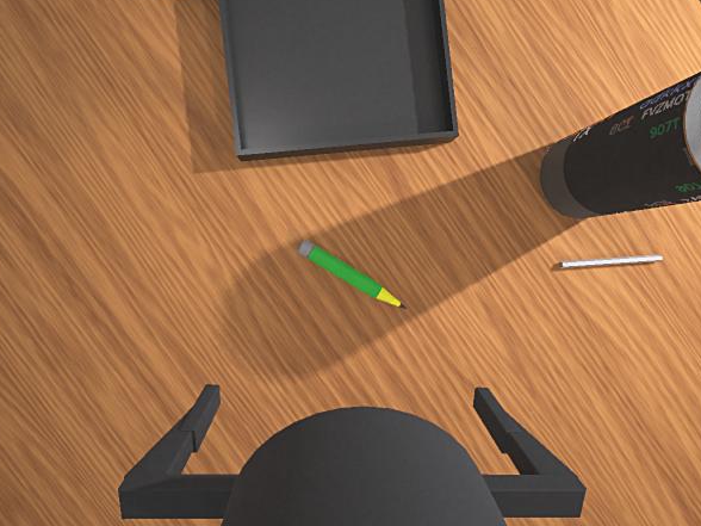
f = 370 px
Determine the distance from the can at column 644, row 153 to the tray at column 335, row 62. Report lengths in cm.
20.7 cm.
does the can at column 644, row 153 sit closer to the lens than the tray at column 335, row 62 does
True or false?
True.
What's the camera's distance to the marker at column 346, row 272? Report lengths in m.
0.268 m.
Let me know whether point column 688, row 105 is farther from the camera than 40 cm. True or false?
False.
